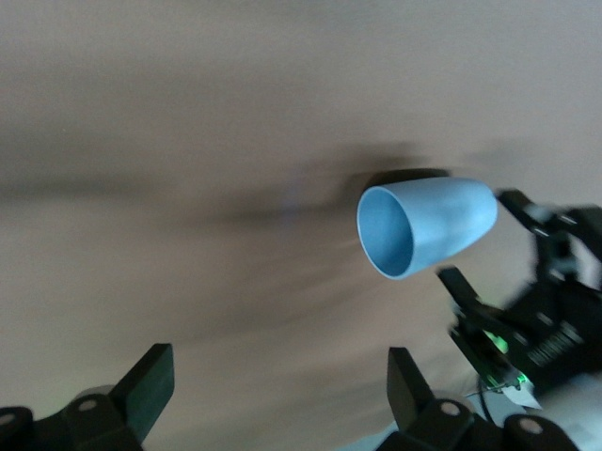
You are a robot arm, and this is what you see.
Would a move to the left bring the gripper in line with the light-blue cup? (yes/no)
no
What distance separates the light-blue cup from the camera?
25.5 cm
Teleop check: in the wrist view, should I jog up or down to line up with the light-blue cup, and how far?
up 5.8 cm
